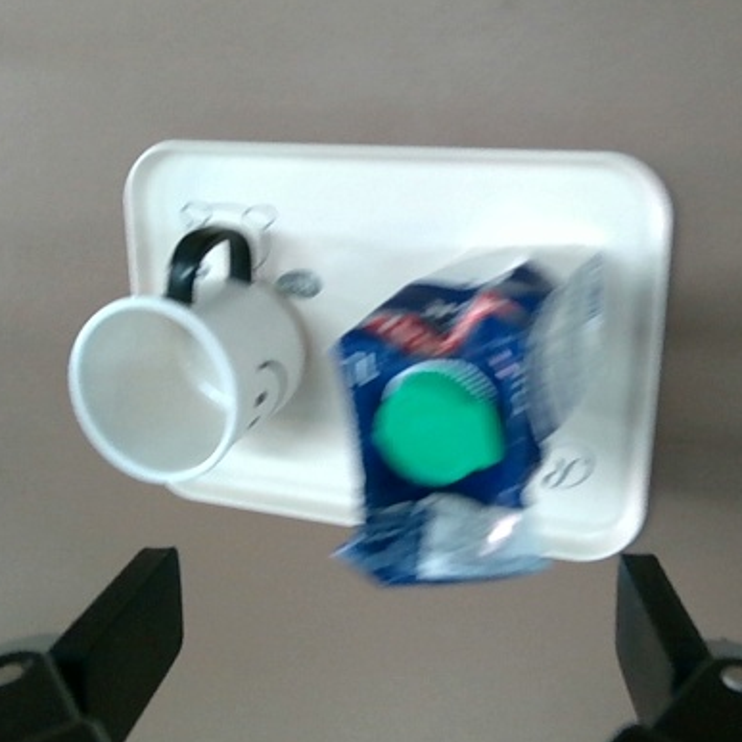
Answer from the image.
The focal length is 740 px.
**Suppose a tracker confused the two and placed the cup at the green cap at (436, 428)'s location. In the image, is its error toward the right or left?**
Right

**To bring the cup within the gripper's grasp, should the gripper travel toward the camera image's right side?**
No

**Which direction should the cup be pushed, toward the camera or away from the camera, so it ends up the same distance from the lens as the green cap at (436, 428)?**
Toward the camera

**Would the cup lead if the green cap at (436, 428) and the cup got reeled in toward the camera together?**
No

